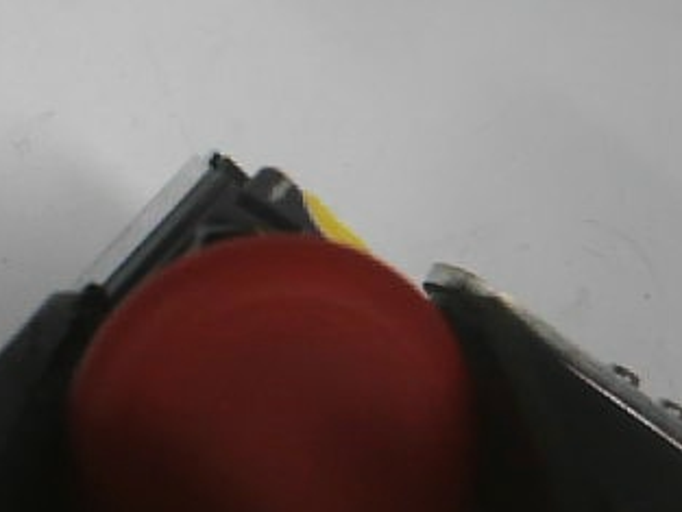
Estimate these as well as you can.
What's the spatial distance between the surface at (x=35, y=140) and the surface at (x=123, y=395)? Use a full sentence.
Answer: Measured in 3D, the distance from the surface at (x=35, y=140) to the surface at (x=123, y=395) is 168 millimetres.
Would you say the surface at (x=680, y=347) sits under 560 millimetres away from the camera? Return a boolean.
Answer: true
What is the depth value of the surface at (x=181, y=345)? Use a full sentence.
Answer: The depth of the surface at (x=181, y=345) is 101 millimetres.
